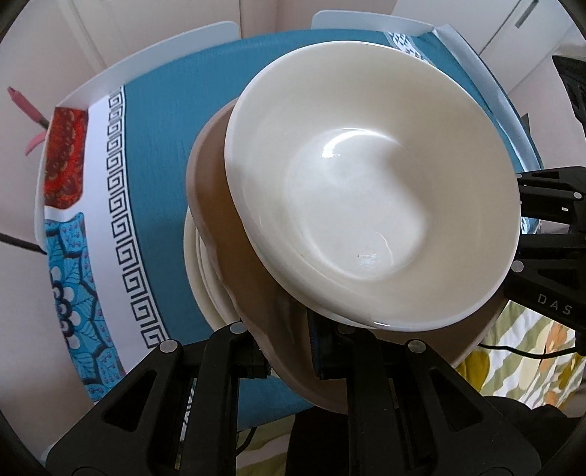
**Question:** is the surface at [239, 84] further away than 0.2 m from cam
**Answer:** Yes.

**Question:** depth of the surface at [109, 146]
Measure in metres.
**Answer:** 0.197

**Question:** How far do you reckon the surface at [121, 345] is from the surface at [180, 72] in metres?
**Answer:** 0.340

**Question:** Is the camera more than 0.074 m away from the surface at [121, 345]?
**Answer:** Yes.

